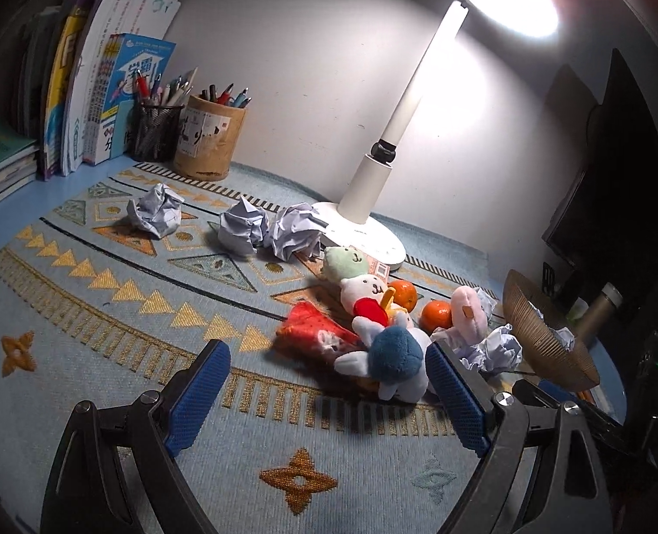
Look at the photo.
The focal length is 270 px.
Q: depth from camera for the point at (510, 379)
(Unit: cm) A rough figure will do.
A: 27 cm
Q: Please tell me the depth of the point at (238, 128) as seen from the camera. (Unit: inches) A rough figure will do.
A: 14 in
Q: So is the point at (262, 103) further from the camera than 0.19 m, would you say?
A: Yep
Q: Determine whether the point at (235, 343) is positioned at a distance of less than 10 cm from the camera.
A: Nope
